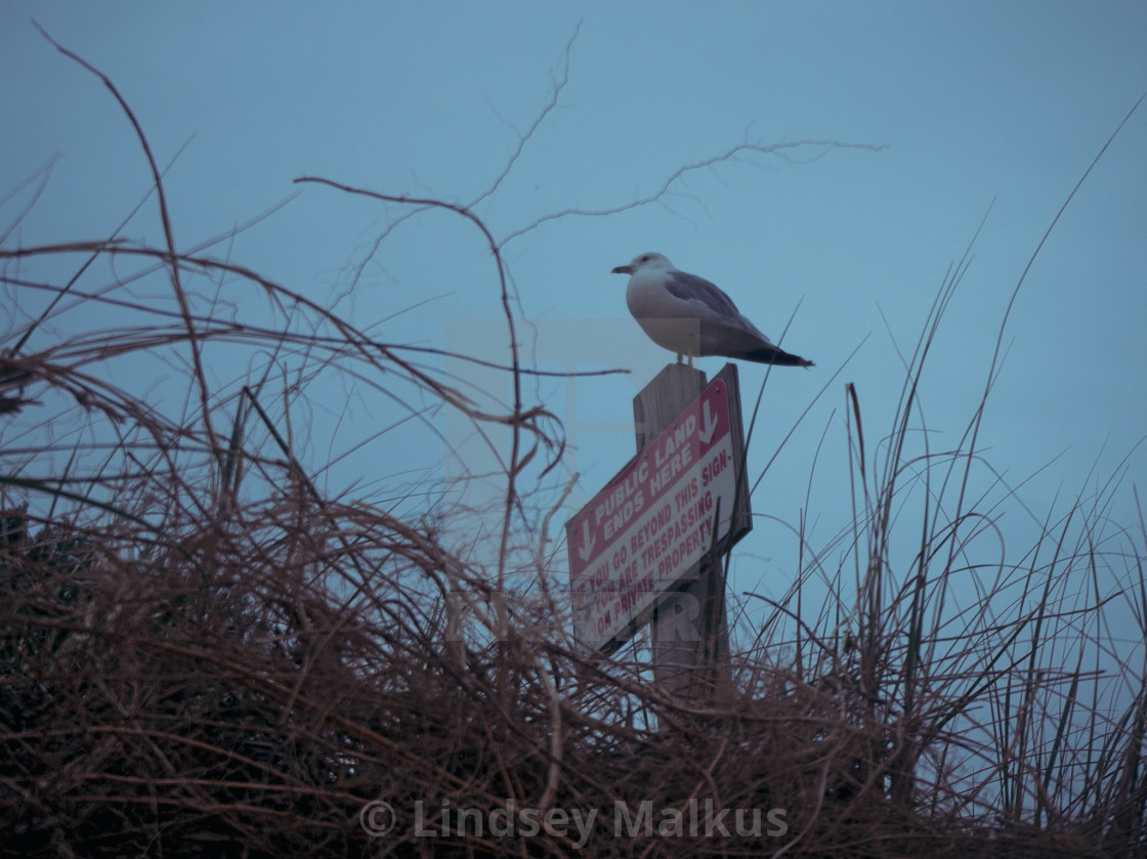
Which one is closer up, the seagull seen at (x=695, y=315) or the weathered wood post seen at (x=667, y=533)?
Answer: The weathered wood post.
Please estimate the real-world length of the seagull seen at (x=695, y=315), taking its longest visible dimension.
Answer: Approximately 0.48 m.
